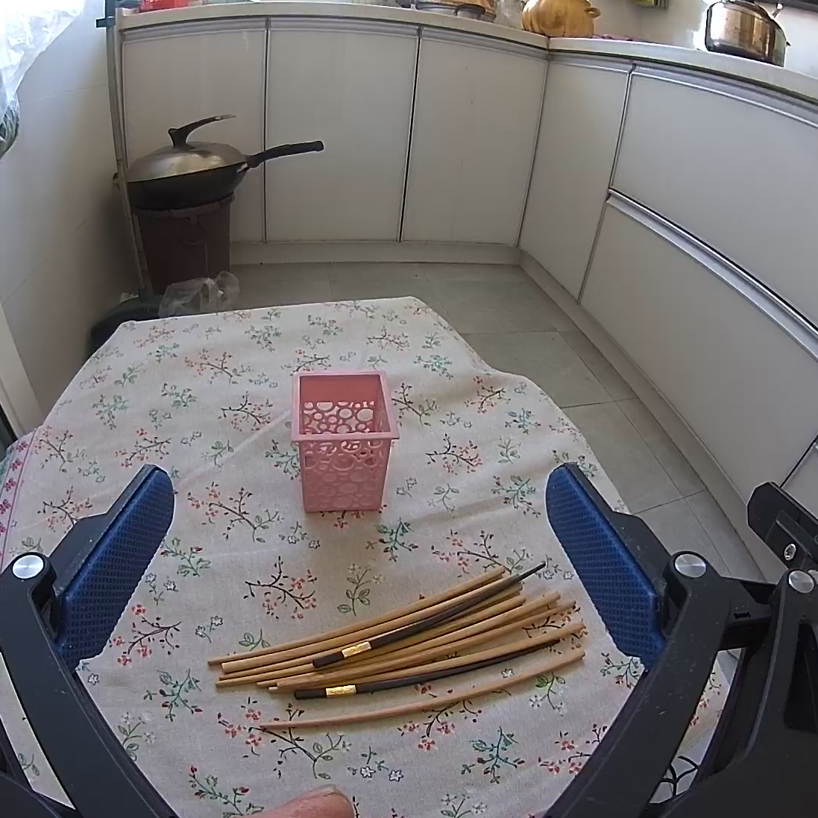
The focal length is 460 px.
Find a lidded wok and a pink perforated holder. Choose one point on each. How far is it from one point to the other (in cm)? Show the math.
Lidded wok: pixel (196, 161), depth ≈ 90.5 cm
Pink perforated holder: pixel (341, 440), depth ≈ 32.5 cm
Gap in the image plane ≈ 58.1 cm
Depth gap = 90.5 - 32.5 = 58.0 cm
Distance = √(gap in the image plane² + depth gap²) = √(58.1² + 58.0²) = 82.1 cm
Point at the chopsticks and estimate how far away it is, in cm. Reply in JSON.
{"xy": [408, 649], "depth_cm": 27.6}
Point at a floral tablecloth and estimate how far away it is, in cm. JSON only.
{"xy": [153, 391], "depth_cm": 48.8}
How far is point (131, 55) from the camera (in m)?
0.940
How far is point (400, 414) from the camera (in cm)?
49.0
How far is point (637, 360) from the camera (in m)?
0.916
